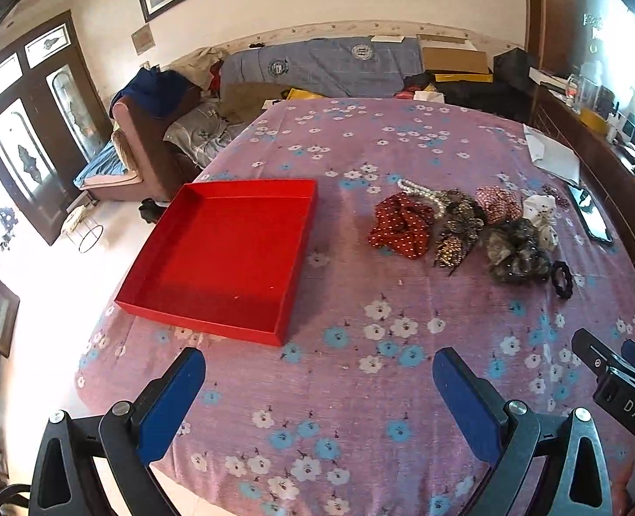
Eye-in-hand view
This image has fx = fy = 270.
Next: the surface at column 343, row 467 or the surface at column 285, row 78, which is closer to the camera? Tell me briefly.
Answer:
The surface at column 343, row 467 is closer.
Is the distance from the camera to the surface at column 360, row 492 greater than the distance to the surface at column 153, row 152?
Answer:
no
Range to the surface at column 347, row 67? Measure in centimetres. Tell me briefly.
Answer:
Somewhere near 135 cm.
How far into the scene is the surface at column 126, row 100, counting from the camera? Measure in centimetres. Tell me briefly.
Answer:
About 114 cm.
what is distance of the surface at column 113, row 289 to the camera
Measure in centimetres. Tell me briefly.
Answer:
Around 140 cm.
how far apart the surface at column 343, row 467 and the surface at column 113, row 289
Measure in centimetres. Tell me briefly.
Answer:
Close to 183 cm.
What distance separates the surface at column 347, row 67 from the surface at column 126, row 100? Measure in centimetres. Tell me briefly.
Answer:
They're about 138 cm apart.
